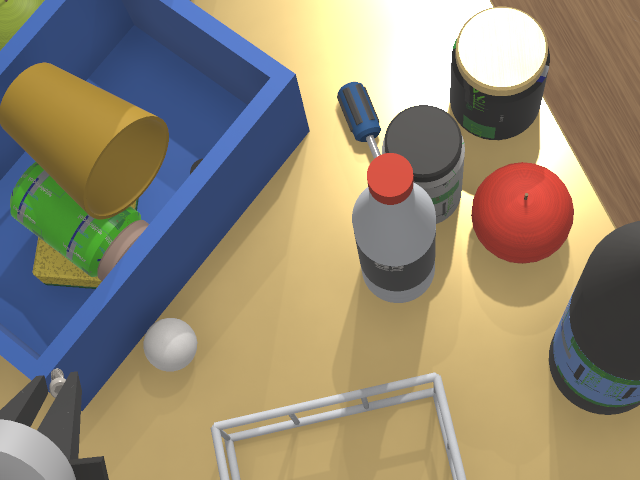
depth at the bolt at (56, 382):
78.3 centimeters.
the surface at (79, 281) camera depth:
102.8 centimeters.
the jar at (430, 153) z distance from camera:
93.3 centimeters.
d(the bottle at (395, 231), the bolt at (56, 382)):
25.1 centimeters.
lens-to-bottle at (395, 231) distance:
87.1 centimeters.
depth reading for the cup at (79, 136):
91.3 centimeters.
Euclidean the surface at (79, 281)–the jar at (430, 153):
30.8 centimeters.
